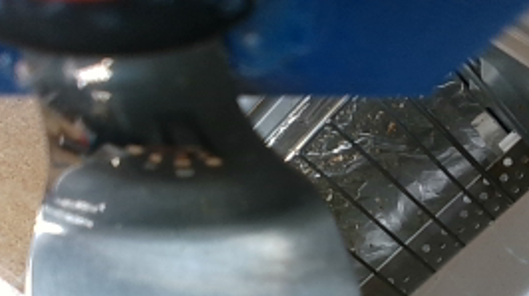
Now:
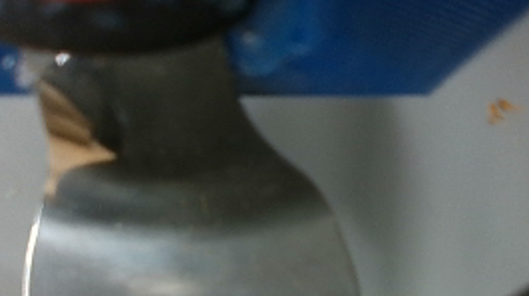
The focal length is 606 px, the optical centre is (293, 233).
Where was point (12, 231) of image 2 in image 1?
out of view
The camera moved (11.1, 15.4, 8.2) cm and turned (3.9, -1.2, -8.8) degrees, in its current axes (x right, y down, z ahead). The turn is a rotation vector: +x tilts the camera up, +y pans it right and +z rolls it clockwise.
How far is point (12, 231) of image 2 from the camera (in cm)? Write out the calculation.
In image 1: out of view, so can't triangulate
Depth ≈ 12.2 cm
